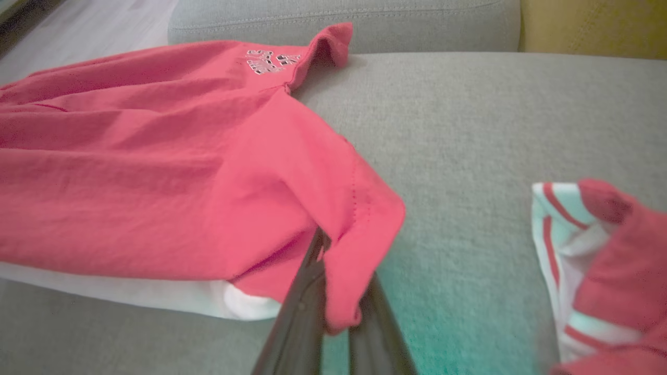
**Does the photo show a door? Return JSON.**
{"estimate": false}

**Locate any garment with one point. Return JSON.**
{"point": [157, 157]}

